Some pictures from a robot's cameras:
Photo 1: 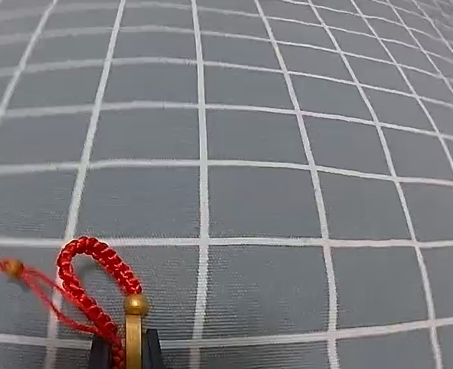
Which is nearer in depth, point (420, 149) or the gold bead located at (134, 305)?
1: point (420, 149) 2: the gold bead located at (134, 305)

2

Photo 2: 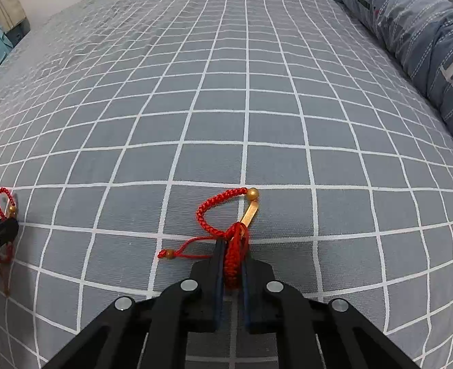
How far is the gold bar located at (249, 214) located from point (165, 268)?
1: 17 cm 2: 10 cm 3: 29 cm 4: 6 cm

4

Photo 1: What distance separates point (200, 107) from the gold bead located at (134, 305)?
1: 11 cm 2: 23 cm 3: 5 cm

1

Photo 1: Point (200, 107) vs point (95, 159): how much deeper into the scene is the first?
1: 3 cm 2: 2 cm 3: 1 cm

1

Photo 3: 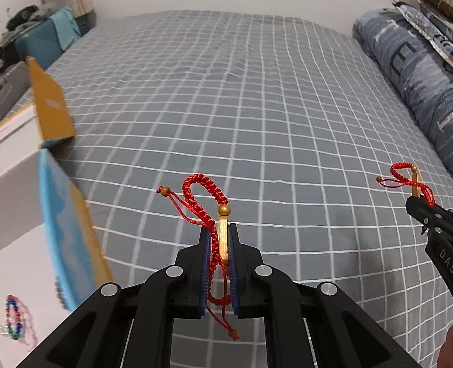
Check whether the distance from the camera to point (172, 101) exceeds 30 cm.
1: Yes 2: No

1

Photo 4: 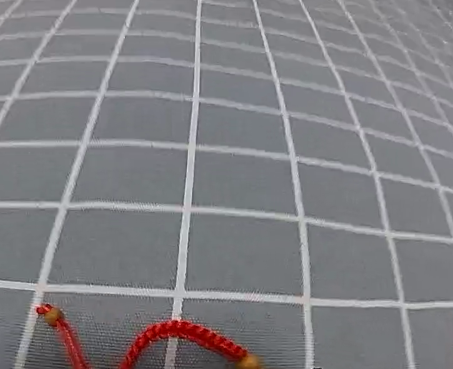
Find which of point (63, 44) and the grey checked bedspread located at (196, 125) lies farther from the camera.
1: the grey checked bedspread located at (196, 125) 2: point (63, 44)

2

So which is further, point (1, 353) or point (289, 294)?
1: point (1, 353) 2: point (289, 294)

2

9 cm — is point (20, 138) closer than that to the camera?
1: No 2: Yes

1

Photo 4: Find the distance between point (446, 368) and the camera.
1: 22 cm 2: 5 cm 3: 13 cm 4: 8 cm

3

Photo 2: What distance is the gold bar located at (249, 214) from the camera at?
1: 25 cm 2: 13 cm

2

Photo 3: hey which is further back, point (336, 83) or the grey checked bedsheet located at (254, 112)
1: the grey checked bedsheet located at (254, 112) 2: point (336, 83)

2

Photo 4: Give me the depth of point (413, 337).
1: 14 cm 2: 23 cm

1

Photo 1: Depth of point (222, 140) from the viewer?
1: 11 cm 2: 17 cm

2

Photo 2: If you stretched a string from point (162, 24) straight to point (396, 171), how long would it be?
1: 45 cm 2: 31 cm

1

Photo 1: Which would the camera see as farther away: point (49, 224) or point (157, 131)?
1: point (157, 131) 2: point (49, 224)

1

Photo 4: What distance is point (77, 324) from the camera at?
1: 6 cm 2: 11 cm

2

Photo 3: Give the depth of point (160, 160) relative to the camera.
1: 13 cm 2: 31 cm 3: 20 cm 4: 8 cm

2

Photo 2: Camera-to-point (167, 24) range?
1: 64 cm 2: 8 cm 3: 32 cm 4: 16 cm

3

